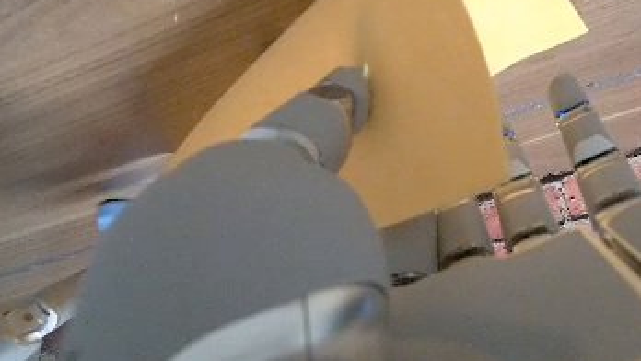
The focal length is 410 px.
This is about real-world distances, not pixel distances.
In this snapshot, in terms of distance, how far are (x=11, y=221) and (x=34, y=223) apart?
17mm

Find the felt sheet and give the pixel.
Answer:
[389,65]

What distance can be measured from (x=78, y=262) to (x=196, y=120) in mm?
399

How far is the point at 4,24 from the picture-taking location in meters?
0.24

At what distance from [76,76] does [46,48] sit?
0.03 meters

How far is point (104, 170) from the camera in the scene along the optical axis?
401mm

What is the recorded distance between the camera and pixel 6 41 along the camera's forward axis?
0.837 ft

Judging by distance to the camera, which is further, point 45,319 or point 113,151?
point 113,151

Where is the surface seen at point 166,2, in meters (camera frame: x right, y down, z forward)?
(-0.075, -0.085, 0.235)

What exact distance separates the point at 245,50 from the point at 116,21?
0.07 metres

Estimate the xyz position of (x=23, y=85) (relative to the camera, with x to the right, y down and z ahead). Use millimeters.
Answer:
(-167, -52, 289)

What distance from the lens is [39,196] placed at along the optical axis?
1.429 ft

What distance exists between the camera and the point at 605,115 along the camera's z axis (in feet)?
1.35

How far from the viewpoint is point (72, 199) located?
17.79 inches

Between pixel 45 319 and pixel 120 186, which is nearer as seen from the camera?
pixel 45 319

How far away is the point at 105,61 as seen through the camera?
274mm

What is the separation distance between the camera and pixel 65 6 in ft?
0.77
